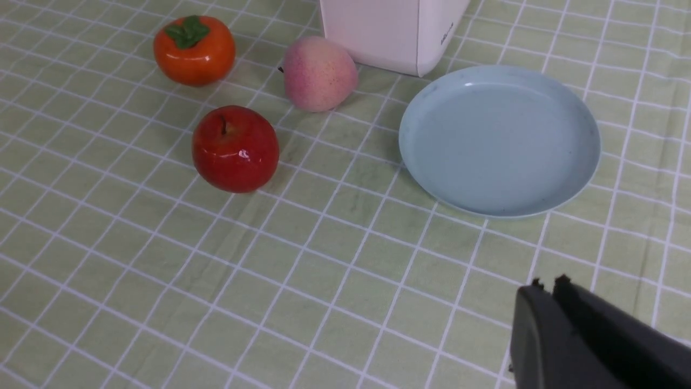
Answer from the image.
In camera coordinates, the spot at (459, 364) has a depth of 38 centimeters.
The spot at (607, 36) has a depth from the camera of 55 centimeters.
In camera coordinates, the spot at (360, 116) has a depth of 53 centimeters.
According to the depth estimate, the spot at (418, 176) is 46 centimeters from the camera.
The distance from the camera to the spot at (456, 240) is 44 centimeters.
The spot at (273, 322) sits 42 centimeters from the camera.
